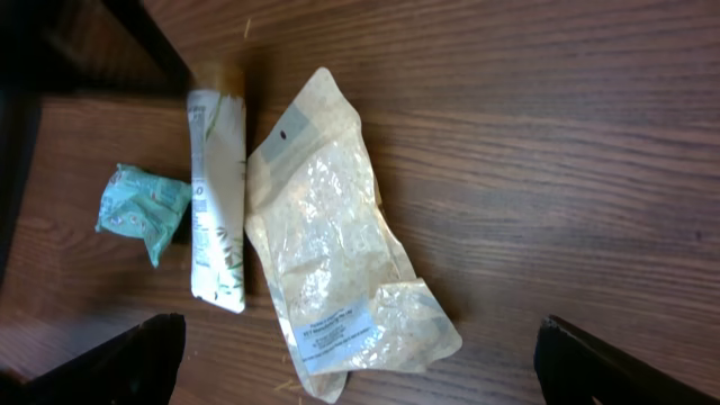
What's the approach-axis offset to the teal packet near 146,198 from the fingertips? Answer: 254 mm
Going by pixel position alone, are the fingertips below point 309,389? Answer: no
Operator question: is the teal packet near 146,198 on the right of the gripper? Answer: no
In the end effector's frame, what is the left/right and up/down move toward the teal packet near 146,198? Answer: left by 210 mm, down by 76 mm
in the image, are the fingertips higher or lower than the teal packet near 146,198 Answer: lower
